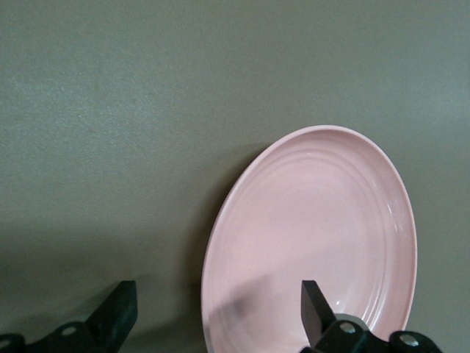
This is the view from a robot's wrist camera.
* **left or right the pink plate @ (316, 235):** Right
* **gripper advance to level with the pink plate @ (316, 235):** 5.0cm
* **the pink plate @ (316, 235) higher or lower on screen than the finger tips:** Higher
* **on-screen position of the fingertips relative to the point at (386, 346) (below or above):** Above
